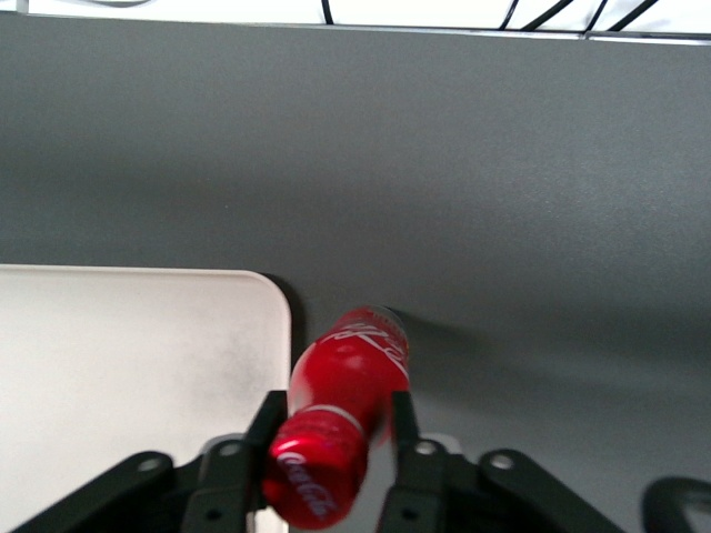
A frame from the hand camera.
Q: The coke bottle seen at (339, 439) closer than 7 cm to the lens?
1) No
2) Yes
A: 1
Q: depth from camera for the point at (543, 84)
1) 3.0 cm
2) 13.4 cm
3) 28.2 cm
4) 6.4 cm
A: 3
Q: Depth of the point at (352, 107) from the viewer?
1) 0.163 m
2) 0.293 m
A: 2
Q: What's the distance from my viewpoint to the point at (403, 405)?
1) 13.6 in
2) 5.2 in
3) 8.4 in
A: 2
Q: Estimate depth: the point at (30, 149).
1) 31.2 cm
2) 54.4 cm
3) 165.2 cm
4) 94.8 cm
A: 1
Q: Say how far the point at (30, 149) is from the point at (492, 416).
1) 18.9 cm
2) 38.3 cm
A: 2
